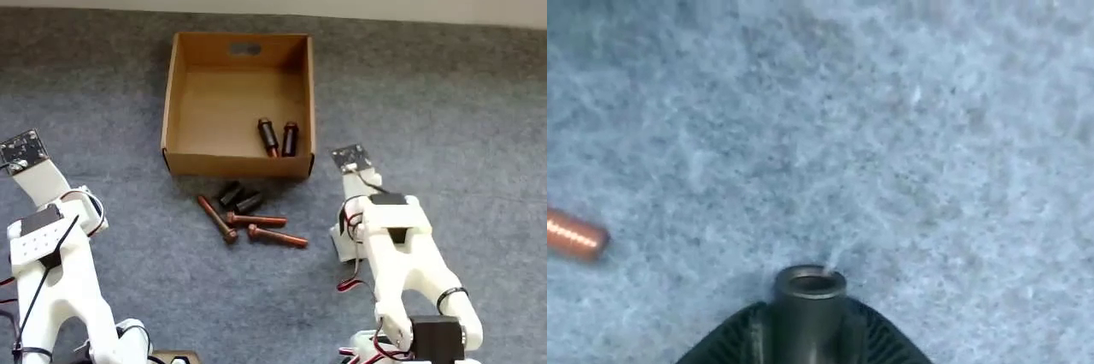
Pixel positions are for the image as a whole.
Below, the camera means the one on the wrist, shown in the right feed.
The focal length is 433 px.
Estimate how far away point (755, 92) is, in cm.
11.1
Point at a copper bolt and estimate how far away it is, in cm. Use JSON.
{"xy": [568, 234], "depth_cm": 11.6}
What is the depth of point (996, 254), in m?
0.128
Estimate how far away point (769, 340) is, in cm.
11.9
